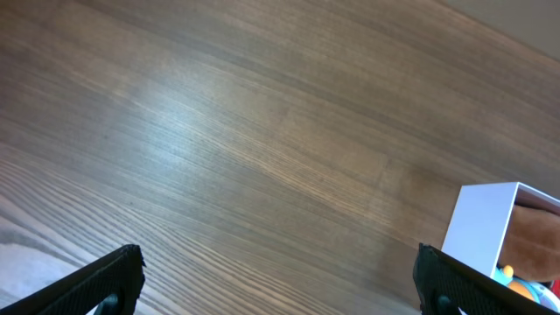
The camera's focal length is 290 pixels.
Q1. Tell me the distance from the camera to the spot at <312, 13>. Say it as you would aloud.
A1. four hundred forty-four millimetres

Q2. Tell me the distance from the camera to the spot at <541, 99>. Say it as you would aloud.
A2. four hundred fifty-six millimetres

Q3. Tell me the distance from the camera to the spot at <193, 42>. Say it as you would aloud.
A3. four hundred eighteen millimetres

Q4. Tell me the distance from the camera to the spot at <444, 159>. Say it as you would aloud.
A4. four hundred twenty-four millimetres

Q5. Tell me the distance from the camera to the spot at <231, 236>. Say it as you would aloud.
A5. three hundred seventy-eight millimetres

